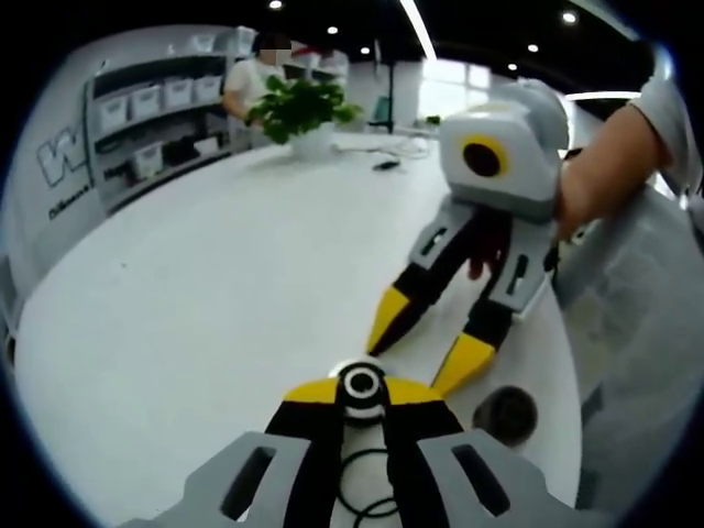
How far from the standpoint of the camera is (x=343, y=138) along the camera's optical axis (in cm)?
127.1

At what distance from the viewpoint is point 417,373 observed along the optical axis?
14.3 cm

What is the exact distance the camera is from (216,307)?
0.609ft

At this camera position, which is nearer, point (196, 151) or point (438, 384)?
point (438, 384)

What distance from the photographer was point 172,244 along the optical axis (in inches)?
10.98

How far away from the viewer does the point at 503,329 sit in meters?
0.101

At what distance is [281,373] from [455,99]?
15.949 ft

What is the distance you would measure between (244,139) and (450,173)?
8.079ft

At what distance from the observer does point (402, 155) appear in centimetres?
77.3

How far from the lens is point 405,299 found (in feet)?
0.474

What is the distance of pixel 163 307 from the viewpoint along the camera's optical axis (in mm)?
178

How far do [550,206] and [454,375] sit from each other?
10.8cm

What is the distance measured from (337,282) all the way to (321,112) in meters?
0.609

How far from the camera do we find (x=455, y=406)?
12.2cm

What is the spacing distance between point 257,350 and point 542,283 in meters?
0.189

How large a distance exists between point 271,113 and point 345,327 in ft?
2.279

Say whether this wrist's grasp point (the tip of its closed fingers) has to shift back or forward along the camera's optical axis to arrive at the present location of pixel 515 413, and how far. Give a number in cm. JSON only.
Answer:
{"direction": "back", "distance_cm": 2.1}

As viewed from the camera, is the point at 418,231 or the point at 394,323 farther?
the point at 418,231

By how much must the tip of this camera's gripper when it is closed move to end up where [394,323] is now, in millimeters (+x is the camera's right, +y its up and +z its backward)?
(19, 24, -30)

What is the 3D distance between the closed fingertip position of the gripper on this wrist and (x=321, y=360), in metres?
0.047

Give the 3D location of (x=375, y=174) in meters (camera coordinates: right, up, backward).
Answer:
(0.041, 0.230, -0.530)

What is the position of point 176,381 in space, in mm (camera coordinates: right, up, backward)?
(-137, -84, -121)

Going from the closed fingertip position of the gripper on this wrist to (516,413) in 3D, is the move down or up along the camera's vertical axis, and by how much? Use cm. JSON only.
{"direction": "down", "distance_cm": 2.5}

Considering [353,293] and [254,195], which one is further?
[254,195]

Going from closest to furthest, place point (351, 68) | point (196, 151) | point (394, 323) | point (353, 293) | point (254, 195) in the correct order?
point (394, 323), point (353, 293), point (254, 195), point (196, 151), point (351, 68)

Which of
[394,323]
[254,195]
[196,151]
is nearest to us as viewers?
[394,323]

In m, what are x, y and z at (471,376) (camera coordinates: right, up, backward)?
(0.059, -0.056, -0.103)
